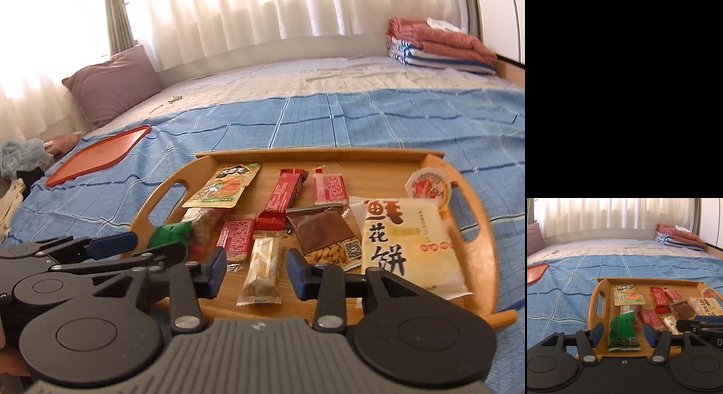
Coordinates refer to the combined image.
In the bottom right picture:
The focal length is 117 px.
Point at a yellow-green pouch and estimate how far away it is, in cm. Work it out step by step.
Pixel: (629, 295)
Edge pixels: (613, 295), (640, 294)
Apparent size = sqrt((640 - 613)**2 + (295 - 294)**2) = 27 px
Actual size ~ 6.5 cm
Distance from the camera = focal length * actual size / apparent size = 117 * 6.5 / 27 = 28.2 cm
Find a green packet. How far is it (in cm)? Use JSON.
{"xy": [623, 332], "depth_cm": 17.7}
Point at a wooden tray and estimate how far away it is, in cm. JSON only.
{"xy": [593, 307], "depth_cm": 20.8}
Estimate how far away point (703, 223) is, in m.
1.04
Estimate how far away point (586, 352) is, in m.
0.07
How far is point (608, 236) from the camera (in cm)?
132.7
